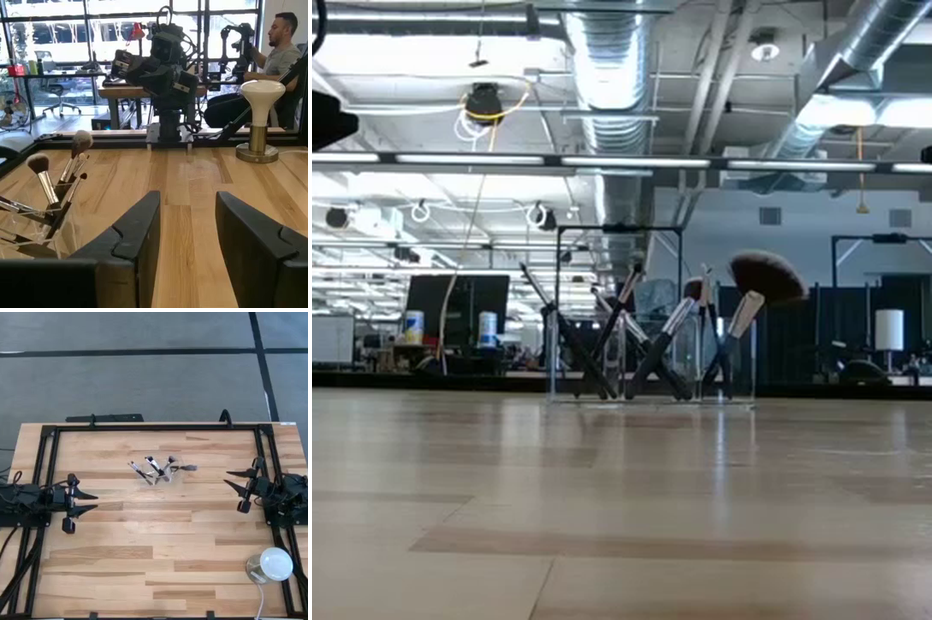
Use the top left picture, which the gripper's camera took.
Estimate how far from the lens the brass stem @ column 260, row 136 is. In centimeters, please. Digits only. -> 63
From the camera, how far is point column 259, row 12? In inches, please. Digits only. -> 133
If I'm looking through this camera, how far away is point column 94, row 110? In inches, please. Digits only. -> 151
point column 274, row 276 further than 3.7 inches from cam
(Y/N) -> N.
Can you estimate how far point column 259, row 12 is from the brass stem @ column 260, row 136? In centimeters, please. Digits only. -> 341
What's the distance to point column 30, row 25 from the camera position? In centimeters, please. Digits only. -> 367
